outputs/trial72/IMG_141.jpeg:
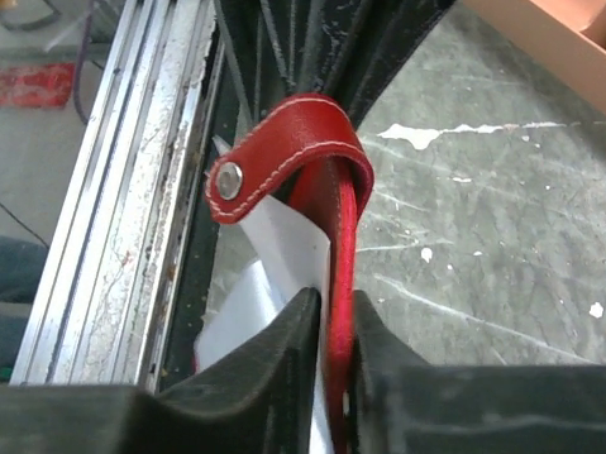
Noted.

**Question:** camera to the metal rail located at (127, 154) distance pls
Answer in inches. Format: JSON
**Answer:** {"estimate_in": 14.8}

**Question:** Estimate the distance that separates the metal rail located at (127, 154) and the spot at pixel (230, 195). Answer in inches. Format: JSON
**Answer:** {"estimate_in": 11.0}

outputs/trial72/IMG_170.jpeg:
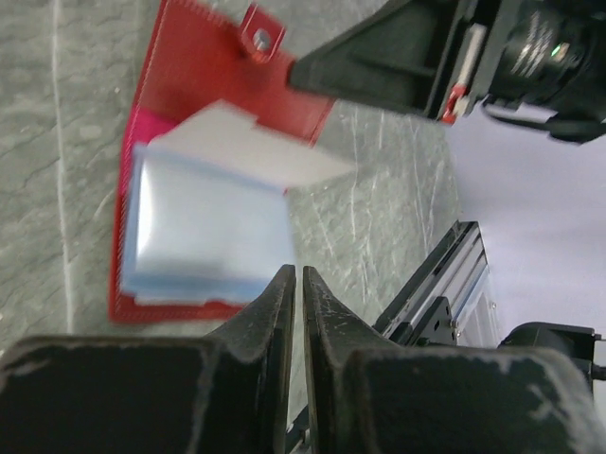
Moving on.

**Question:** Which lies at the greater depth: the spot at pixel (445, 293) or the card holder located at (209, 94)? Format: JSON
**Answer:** {"estimate": "spot at pixel (445, 293)"}

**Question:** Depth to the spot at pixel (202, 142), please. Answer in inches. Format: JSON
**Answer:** {"estimate_in": 7.1}

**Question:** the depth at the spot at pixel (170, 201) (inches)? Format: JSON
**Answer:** {"estimate_in": 7.2}

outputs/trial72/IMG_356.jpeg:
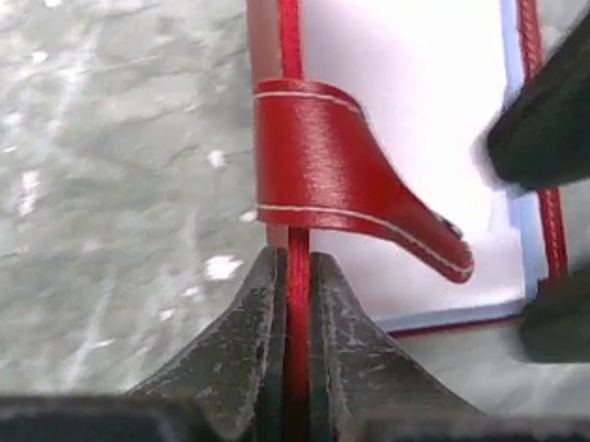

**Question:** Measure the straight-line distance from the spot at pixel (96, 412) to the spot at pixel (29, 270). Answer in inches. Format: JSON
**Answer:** {"estimate_in": 6.4}

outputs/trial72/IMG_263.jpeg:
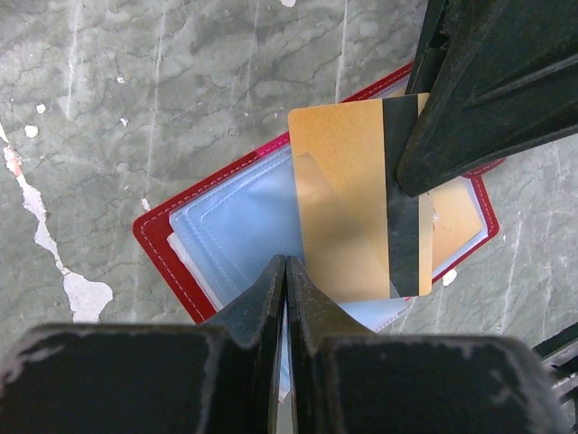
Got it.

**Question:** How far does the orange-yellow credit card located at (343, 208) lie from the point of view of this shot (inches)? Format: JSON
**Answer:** {"estimate_in": 5.5}

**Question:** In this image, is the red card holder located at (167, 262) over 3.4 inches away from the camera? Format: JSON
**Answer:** {"estimate": true}

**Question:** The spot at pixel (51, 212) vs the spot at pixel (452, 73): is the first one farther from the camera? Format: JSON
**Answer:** {"estimate": true}

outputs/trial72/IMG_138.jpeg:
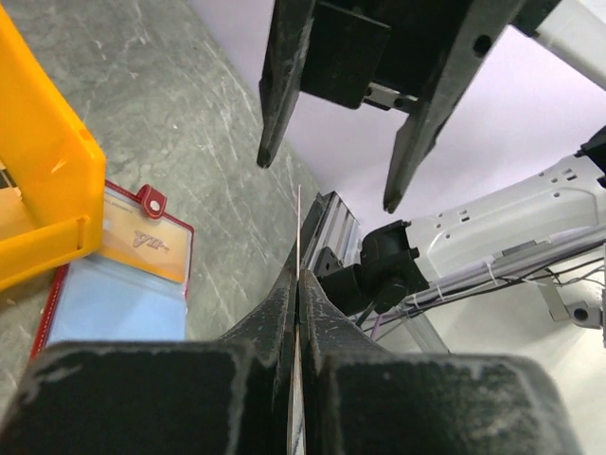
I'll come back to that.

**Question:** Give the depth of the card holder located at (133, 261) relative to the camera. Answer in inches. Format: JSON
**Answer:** {"estimate_in": 11.3}

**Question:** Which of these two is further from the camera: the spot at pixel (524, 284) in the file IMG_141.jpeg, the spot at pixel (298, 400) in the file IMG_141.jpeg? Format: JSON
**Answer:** {"estimate": "spot at pixel (524, 284) in the file IMG_141.jpeg"}

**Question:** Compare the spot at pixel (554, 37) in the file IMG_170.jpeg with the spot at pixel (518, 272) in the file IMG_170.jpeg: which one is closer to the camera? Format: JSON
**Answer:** {"estimate": "spot at pixel (554, 37) in the file IMG_170.jpeg"}

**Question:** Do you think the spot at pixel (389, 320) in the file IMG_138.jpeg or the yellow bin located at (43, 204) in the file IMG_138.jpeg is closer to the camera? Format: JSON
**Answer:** {"estimate": "yellow bin located at (43, 204) in the file IMG_138.jpeg"}

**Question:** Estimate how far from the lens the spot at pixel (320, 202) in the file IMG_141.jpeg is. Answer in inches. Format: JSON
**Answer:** {"estimate_in": 5.2}

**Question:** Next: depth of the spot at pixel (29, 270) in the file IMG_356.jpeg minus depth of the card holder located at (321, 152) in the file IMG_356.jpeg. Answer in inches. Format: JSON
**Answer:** {"estimate_in": 3.3}

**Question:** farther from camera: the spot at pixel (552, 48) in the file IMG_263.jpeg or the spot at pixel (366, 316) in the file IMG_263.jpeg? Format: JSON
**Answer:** {"estimate": "spot at pixel (366, 316) in the file IMG_263.jpeg"}

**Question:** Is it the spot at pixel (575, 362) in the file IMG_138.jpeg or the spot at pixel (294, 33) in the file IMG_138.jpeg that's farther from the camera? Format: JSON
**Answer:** {"estimate": "spot at pixel (575, 362) in the file IMG_138.jpeg"}

